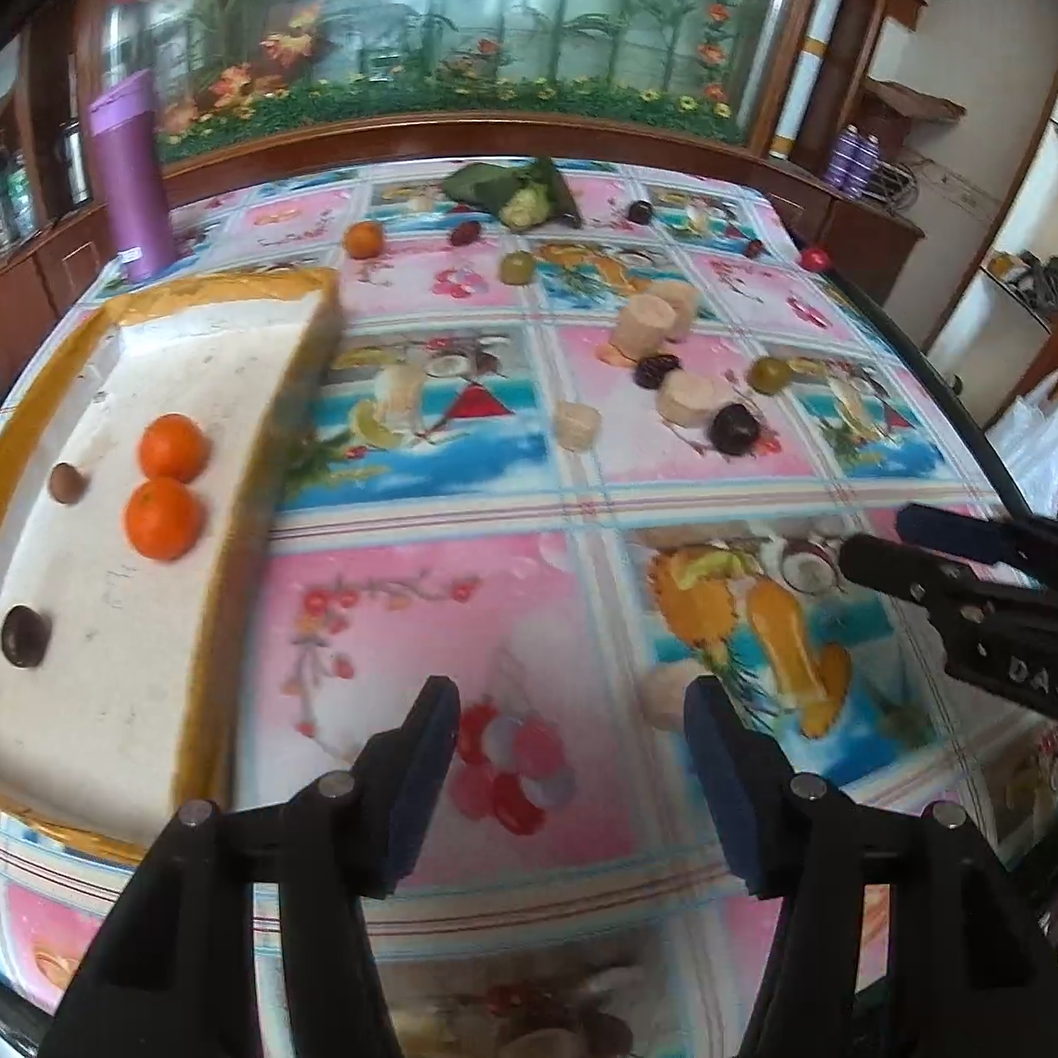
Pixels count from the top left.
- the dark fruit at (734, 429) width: 2.5 cm
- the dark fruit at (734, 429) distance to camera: 23.2 cm
